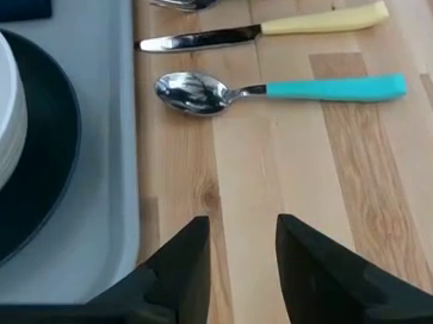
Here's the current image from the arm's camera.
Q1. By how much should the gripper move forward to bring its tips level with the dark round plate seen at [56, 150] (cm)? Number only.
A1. 14.3

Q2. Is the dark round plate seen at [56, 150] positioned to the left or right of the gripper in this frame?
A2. left

